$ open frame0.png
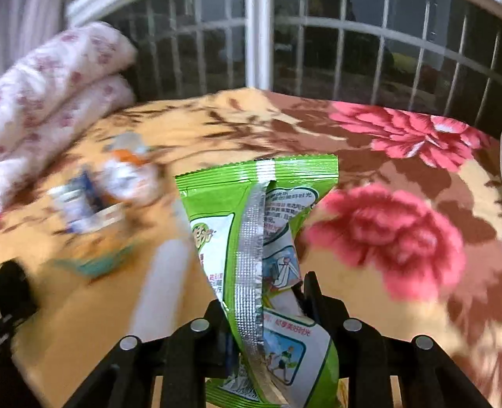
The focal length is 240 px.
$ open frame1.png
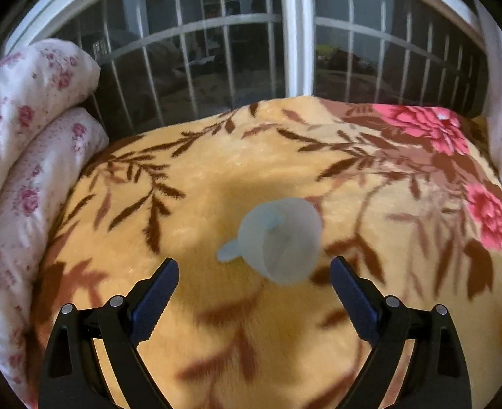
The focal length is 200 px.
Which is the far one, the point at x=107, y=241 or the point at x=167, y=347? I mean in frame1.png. point at x=107, y=241
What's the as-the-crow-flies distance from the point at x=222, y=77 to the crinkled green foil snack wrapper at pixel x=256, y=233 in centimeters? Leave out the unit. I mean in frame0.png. 76.2
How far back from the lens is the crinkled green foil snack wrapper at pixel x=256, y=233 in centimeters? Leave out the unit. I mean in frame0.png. 8.5
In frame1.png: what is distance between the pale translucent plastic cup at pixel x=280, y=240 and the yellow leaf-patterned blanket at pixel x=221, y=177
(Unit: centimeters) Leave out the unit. 14.7
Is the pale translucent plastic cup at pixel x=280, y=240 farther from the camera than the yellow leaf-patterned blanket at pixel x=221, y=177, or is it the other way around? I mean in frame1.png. yellow leaf-patterned blanket
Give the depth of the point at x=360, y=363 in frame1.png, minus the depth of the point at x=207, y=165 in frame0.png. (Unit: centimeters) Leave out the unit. -26.3
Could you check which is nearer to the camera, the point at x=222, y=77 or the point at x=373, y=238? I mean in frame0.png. point at x=373, y=238
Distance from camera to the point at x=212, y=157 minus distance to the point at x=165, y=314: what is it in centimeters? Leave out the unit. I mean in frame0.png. 20.8
